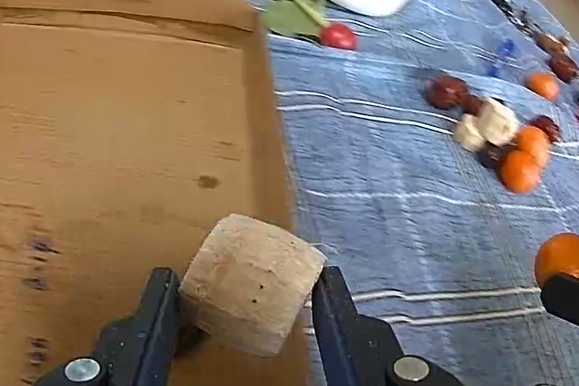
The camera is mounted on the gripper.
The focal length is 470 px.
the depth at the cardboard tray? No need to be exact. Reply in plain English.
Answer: Judging by eye, the cardboard tray is 11 inches from the camera.
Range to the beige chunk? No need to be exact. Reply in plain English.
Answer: The photo places the beige chunk at a depth of 4 inches.
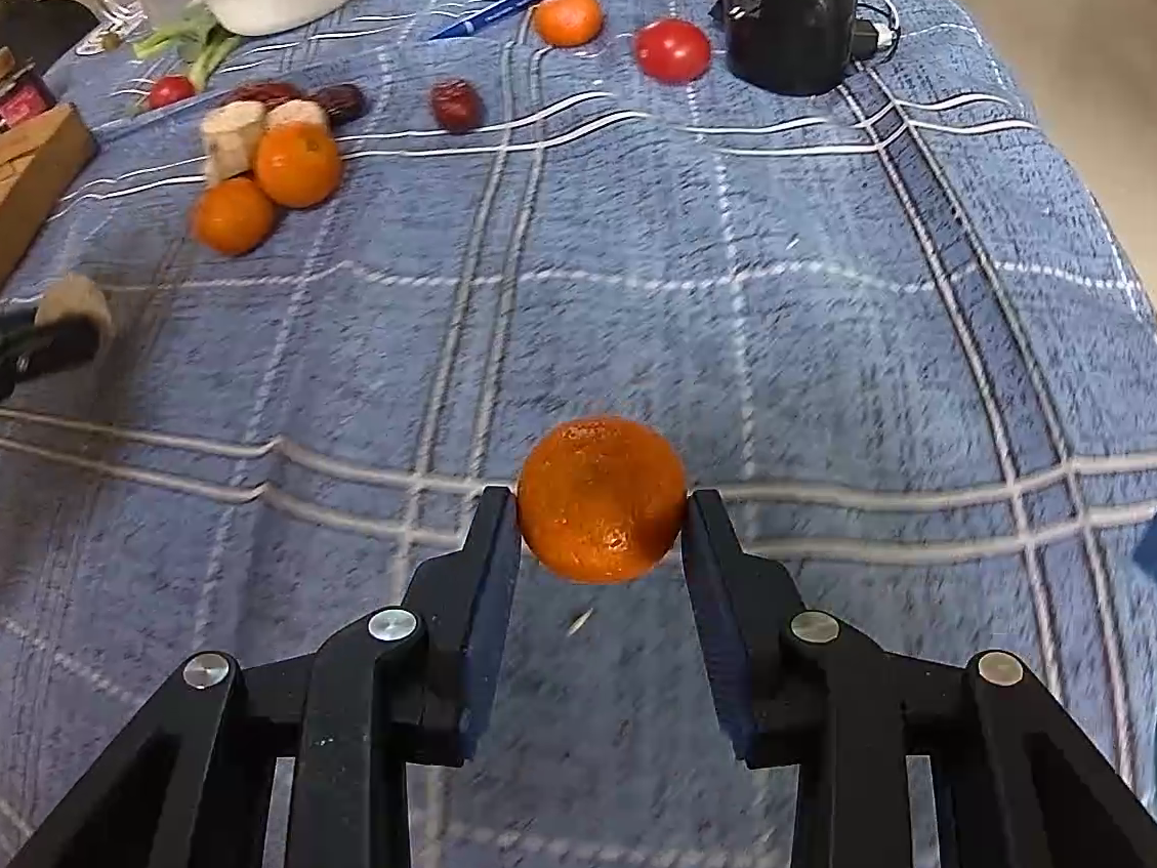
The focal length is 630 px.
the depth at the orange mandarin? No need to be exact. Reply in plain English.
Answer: Judging by eye, the orange mandarin is 4 inches from the camera.
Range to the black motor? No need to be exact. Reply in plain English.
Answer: The photo places the black motor at a depth of 9 inches.
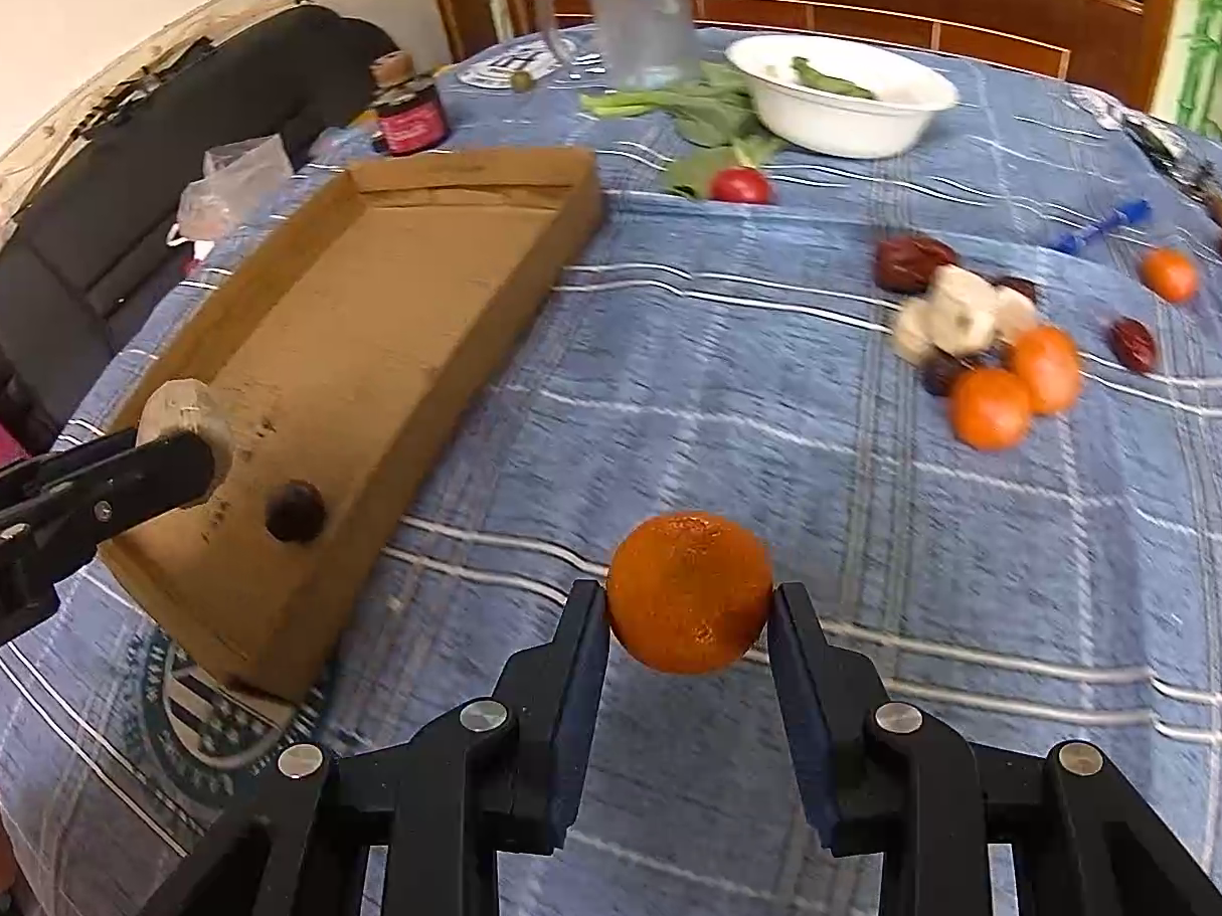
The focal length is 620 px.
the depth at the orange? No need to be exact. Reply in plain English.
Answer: Judging by eye, the orange is 4 inches from the camera.
